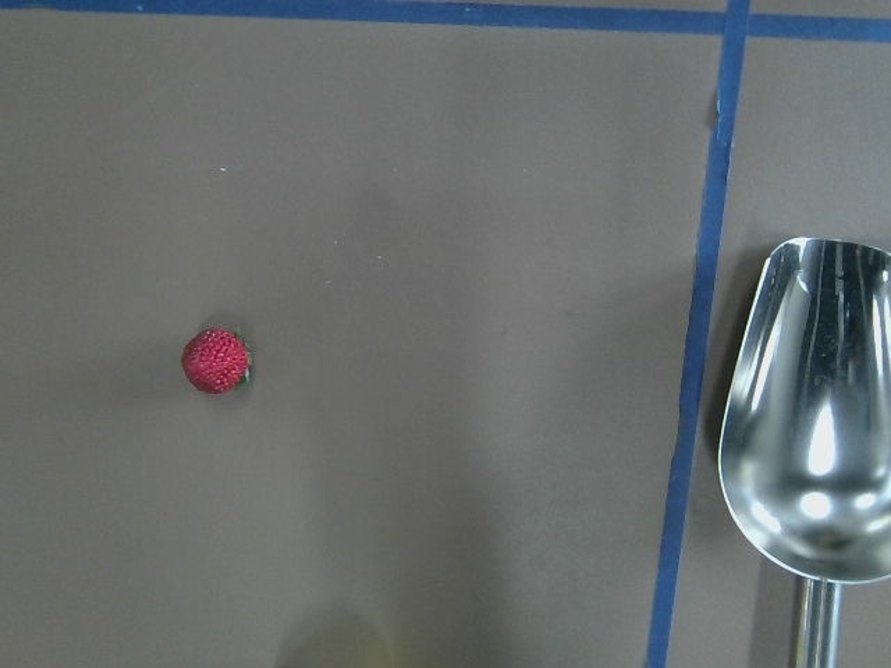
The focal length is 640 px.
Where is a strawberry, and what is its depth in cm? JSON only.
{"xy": [216, 362], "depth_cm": 31.2}
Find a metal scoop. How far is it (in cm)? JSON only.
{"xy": [822, 418], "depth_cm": 28.8}
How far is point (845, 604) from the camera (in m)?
0.31
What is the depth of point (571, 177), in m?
0.30
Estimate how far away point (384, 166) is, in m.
0.31
